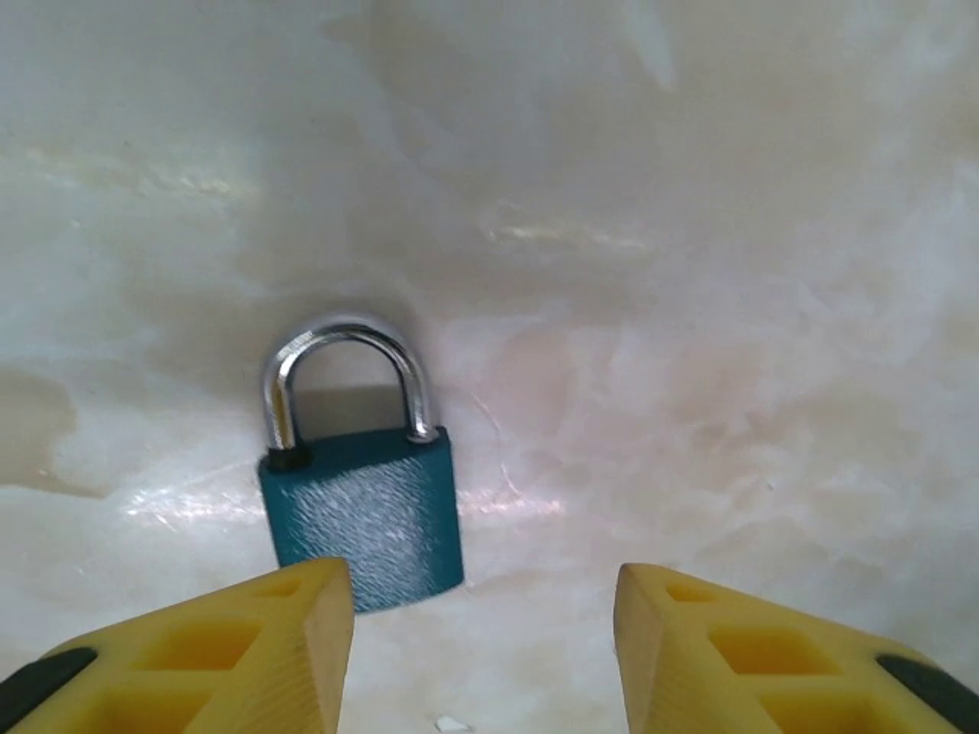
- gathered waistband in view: NO.
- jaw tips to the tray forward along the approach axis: No tray in view.
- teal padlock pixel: column 363, row 522
